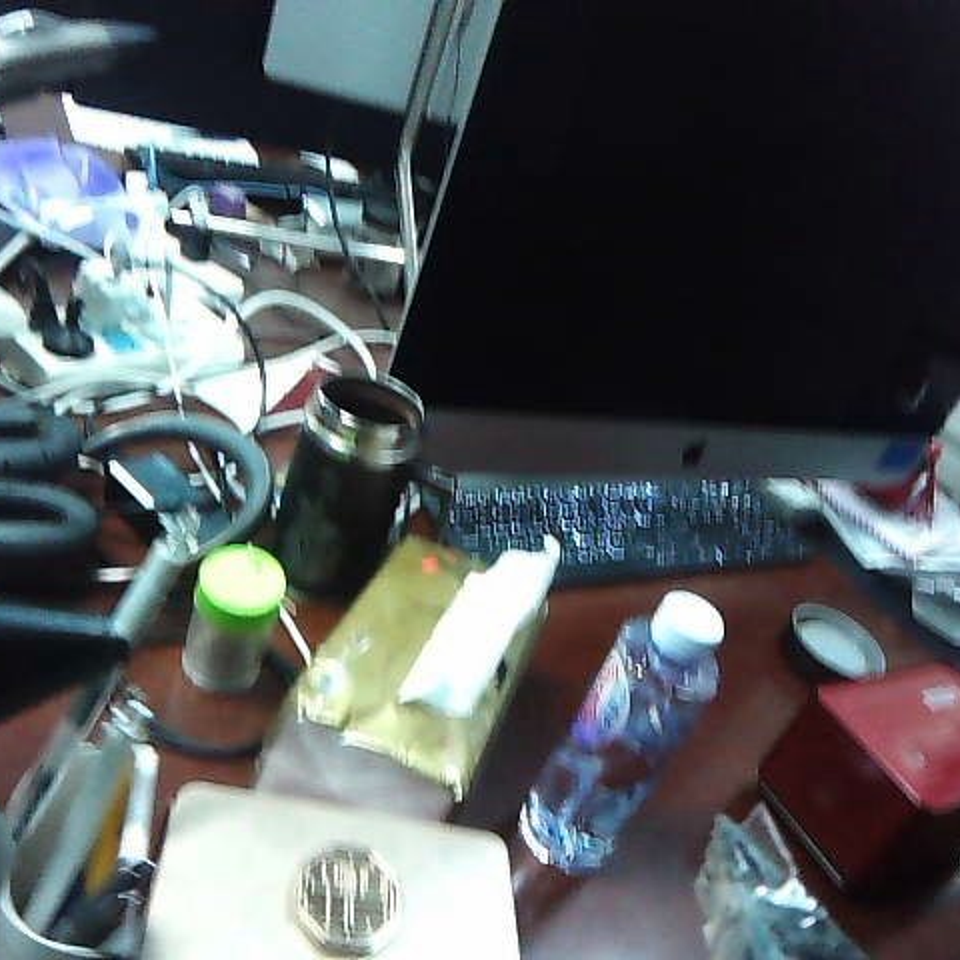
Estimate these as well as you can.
How far must I translate sideways so my jaws align with the jar?
Options: 11cm left | 11cm right
11cm left
How far must I translate sideways so my jaws align with the bottle?
Options: 10cm right | 10cm left
10cm right
In this image, how far are the gripper's fingertips from the tissue pack?
Options: 40cm | 19cm
40cm
Estimate how much forward motion is left before the fingertips draw even with the jar.
Options: 34cm | 48cm
34cm
